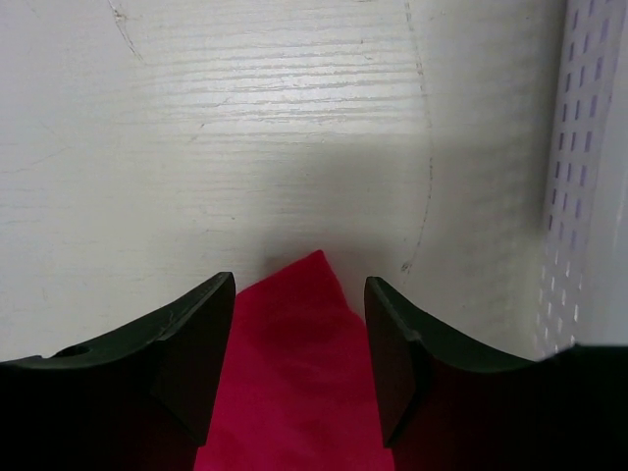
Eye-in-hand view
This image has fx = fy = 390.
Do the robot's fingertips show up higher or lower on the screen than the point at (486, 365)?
higher
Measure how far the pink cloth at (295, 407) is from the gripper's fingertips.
8.4 cm
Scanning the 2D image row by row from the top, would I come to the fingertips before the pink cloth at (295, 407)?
yes
